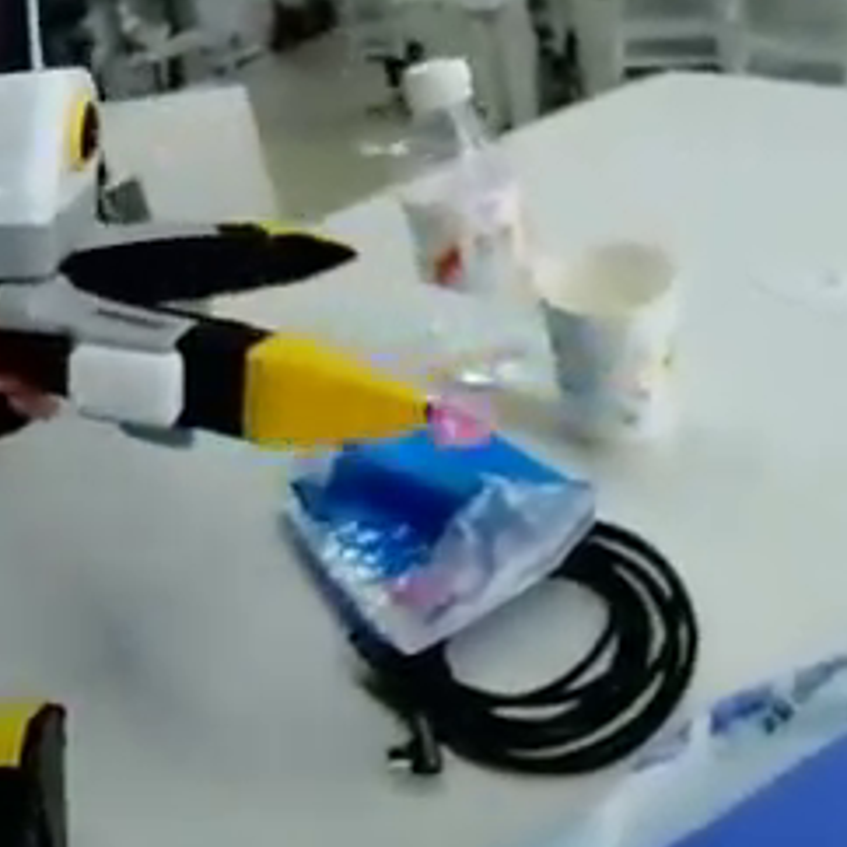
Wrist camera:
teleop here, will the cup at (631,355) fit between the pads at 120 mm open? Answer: Yes
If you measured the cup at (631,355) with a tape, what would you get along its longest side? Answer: Roughly 96 mm
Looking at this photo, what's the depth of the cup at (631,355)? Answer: Roughly 316 mm
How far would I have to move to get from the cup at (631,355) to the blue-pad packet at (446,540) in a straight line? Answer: Roughly 122 mm
